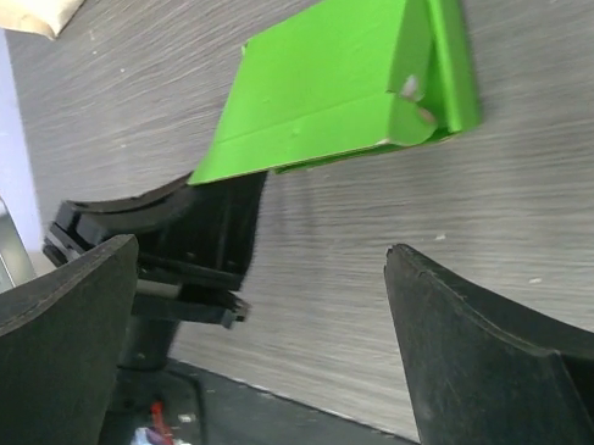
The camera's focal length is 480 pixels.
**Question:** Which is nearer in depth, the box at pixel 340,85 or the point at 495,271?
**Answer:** The box at pixel 340,85

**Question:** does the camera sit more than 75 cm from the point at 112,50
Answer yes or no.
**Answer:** No

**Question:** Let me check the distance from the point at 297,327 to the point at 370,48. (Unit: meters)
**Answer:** 0.212 m

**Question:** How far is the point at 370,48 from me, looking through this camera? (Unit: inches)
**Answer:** 7.9 in

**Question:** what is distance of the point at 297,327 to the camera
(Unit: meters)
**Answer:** 0.348 m

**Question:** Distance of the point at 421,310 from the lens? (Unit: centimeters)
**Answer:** 12.0 cm

